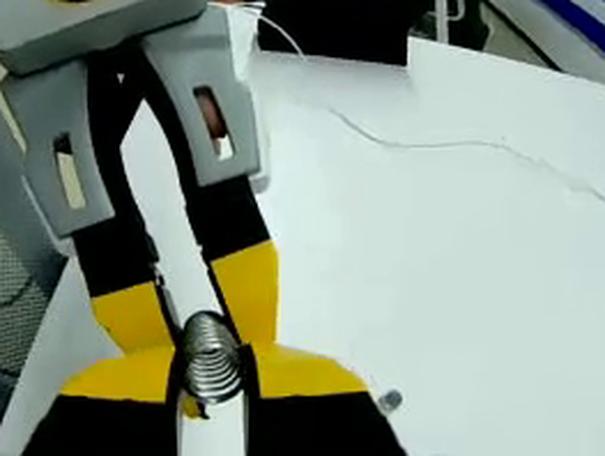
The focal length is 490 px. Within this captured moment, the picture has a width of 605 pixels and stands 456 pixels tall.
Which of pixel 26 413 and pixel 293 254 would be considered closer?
pixel 26 413

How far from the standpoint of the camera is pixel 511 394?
32.5 centimetres

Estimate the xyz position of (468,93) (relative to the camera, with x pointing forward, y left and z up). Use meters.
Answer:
(0.677, -0.253, 0.187)

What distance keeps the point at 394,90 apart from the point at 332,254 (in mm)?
330

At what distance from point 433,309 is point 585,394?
157 millimetres

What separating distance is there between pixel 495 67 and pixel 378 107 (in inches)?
13.53

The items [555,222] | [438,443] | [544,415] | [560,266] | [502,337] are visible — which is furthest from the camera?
[555,222]

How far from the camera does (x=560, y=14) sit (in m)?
3.046

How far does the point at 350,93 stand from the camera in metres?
0.599

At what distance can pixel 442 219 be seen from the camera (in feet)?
1.484

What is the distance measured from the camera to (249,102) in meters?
0.154

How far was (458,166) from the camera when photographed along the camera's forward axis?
1.727ft

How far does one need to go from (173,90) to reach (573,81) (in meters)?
0.948

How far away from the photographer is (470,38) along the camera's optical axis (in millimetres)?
2442

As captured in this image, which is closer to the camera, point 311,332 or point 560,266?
point 311,332

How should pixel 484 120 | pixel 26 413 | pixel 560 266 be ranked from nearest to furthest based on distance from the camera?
pixel 26 413, pixel 560 266, pixel 484 120

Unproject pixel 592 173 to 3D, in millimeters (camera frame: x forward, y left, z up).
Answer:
(585, -405, 49)

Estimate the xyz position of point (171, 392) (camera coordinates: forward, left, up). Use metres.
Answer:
(0.090, 0.024, -0.034)

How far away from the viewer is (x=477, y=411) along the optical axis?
31.2cm

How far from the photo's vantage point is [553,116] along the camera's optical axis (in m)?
0.691

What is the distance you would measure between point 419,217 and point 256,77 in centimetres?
28.0

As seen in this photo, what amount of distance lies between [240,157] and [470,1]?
2.641 meters

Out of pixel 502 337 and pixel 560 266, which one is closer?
pixel 502 337
